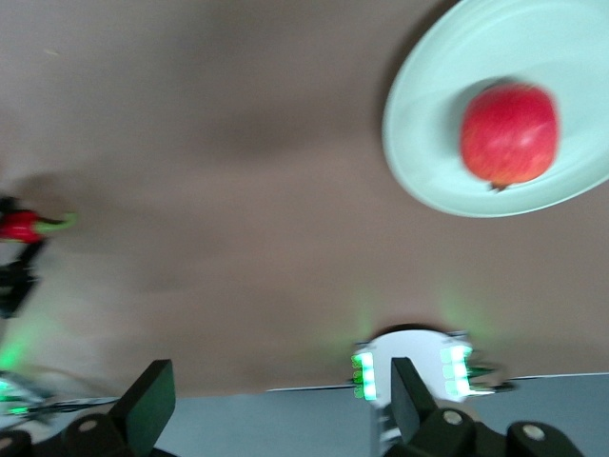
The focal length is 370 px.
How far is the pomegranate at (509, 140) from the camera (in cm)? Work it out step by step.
Physical size: about 7.5 cm
Edges: (499, 86), (518, 183)
Size in pixels = sqrt((518 - 499)^2 + (183 - 86)^2) = 99 px
Distance = focal length * physical size / size in pixels = 370 * 7.5 / 99 = 28.0 cm
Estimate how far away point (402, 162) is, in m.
0.344
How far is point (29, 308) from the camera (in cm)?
64.9
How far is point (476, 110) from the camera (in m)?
0.279
